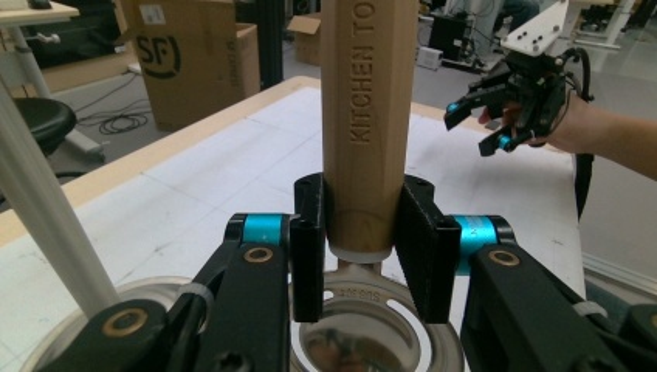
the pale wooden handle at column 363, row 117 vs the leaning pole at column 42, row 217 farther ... leaning pole
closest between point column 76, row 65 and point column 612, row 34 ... point column 76, row 65
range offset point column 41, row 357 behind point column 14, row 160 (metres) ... 0.1
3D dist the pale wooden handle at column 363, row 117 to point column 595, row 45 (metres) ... 5.2
